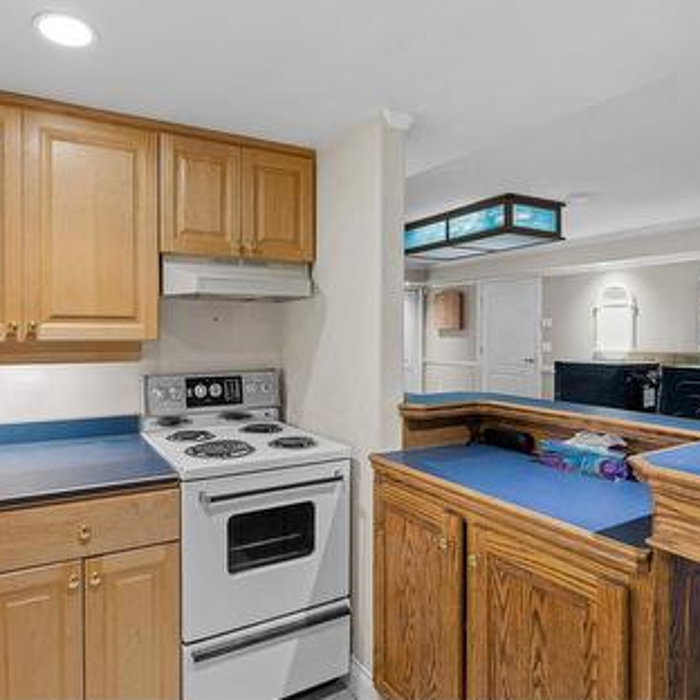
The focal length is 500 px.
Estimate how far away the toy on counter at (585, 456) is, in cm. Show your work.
Edge pixels: (536, 449), (631, 466)
True size ≈ 30.0 cm
Apparent size = √((631 - 536)² + (466 - 449)²) = 97 px
Depth = focal length · true size / apparent size = 500 · 30.0 / 97 = 154.6 cm
